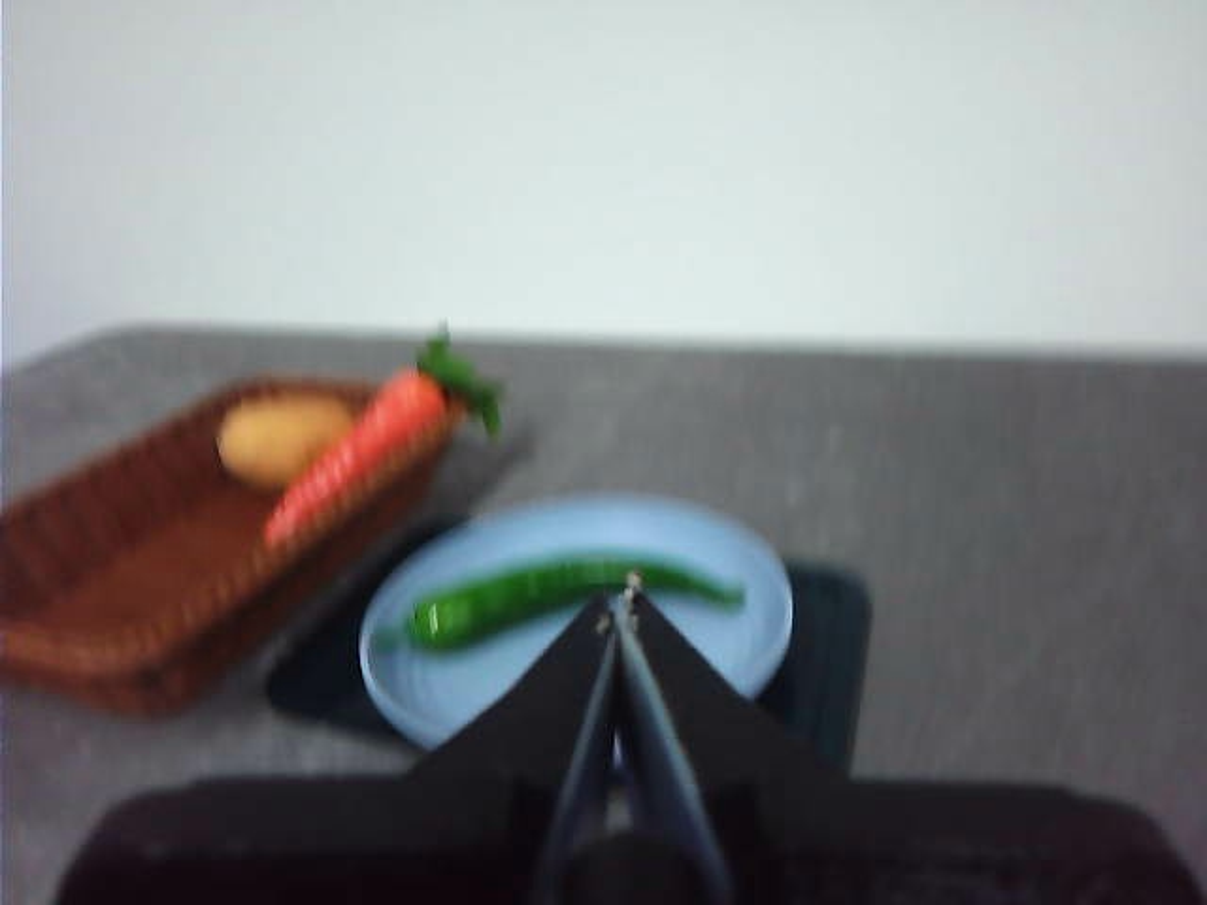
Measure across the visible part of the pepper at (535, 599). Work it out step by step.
Real size ≈ 14.5 cm
Edge pixels: (406, 620), (702, 573)
Apparent size = sqrt((702 - 406)^2 + (620 - 573)^2) = 300 px
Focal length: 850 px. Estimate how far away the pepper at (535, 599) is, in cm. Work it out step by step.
Depth = focal length * real size / apparent size = 850 * 14.5 / 300 = 41.1 cm
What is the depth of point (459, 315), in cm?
83.9
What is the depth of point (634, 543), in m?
0.466
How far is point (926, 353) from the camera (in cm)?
70.2
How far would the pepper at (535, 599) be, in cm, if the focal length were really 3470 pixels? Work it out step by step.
Depth = focal length * real size / apparent size = 3470 * 14.5 / 300 = 167.7 cm
